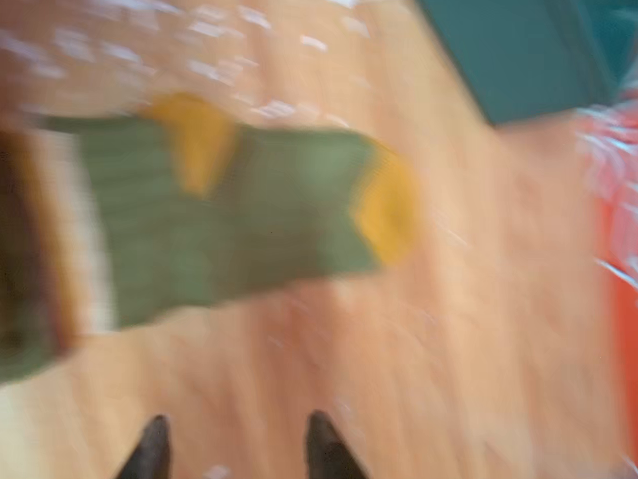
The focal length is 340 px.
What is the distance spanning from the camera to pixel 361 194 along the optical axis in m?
0.263

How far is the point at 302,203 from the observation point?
0.747 ft

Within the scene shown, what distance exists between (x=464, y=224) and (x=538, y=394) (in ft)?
0.678

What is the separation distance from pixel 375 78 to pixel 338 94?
41mm

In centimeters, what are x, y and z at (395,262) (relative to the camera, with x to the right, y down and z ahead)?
(5.5, 1.6, 28.5)

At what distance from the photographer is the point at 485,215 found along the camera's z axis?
1.200ft

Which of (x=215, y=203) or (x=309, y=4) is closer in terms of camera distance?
(x=215, y=203)

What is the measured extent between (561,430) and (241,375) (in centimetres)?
41.8

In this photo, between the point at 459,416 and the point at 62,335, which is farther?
the point at 459,416

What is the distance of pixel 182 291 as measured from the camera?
0.174m

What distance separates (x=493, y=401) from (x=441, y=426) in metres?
0.078

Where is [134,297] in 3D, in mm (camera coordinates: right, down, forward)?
(-94, 28, 158)

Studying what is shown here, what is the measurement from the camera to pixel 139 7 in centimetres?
16.1

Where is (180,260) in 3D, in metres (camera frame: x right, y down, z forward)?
(-0.076, 0.011, 0.174)

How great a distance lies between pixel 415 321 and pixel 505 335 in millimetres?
135

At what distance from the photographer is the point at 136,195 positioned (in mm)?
159

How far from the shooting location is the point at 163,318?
0.168 meters

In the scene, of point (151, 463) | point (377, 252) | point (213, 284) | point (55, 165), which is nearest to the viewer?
point (151, 463)

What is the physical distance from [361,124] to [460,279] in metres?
0.162

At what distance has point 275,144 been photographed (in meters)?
0.215

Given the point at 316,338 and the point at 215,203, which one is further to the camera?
the point at 316,338

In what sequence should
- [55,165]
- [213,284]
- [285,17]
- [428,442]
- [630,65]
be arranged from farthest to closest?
1. [630,65]
2. [428,442]
3. [285,17]
4. [213,284]
5. [55,165]

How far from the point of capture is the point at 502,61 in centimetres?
29.7
